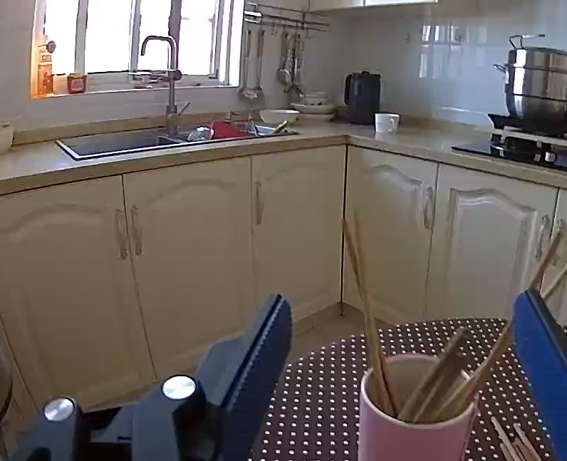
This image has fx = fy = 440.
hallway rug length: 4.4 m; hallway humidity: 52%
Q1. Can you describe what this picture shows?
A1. A kitchen with cream cabinets, a sink under a window and a pot on a stove, seen past a gripper's dark jaws and a pink cup of wooden sticks on a dotted tabletop.

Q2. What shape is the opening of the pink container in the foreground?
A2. Round

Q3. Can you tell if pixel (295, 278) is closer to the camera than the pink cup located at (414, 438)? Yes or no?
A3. no

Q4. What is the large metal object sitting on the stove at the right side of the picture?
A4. A steamer pot

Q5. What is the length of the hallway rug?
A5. 4.4 m

